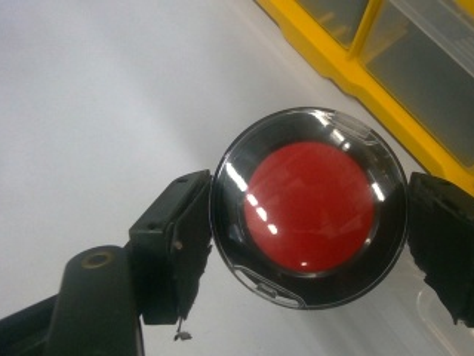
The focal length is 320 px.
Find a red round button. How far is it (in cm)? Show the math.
Position in the image: (308, 206)
Opposite edges: (251, 178), (367, 237)
Span in the image = √((367 − 251)² + (237 − 178)²) = 130 px
True span ≈ 3.4 cm
Depth = focal length × true span / span in the image = 320 × 3.4 / 130 = 8.4 cm
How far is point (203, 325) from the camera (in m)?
0.19
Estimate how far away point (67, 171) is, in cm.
21.9
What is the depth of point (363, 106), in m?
0.25
